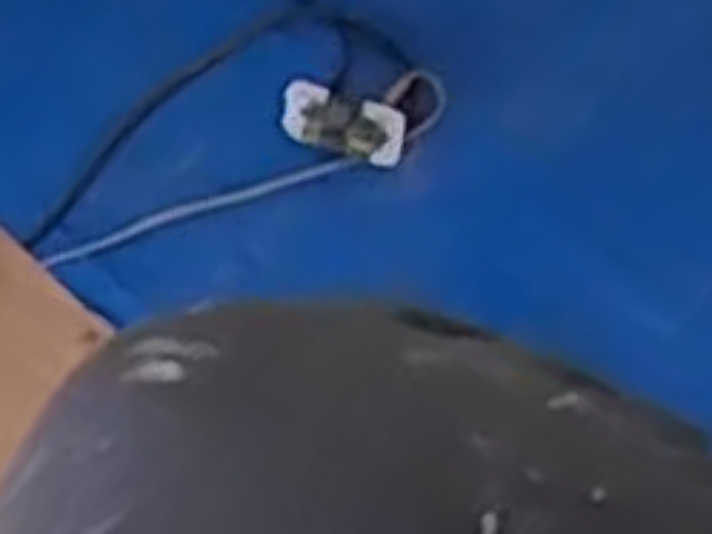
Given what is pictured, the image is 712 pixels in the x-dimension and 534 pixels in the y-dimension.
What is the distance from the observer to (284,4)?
1.831 m

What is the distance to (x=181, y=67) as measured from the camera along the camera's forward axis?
182.3 centimetres

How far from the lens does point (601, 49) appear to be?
1.816m

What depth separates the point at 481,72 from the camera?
179.2cm

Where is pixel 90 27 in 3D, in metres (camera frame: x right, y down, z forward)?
(-0.266, -0.241, 1.836)

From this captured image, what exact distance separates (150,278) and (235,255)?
0.080m

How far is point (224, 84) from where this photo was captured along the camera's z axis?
1.800 meters

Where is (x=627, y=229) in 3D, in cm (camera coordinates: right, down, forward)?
(24.2, -3.4, 171.6)

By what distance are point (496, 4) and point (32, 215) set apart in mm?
493

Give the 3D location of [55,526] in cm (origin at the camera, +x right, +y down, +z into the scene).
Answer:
(-5.2, 4.5, 31.8)

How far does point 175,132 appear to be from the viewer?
5.880 feet

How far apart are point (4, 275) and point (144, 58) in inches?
38.70

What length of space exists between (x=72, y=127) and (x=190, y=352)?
1.486 metres

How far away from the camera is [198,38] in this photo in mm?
1825

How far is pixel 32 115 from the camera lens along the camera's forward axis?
5.853ft

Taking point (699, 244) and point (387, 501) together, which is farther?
point (699, 244)

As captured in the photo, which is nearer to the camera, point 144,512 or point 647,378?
point 144,512

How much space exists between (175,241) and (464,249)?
0.859ft

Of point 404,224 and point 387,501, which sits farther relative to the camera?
point 404,224

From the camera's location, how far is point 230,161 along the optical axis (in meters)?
1.757

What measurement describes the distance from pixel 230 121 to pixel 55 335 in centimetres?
93.1
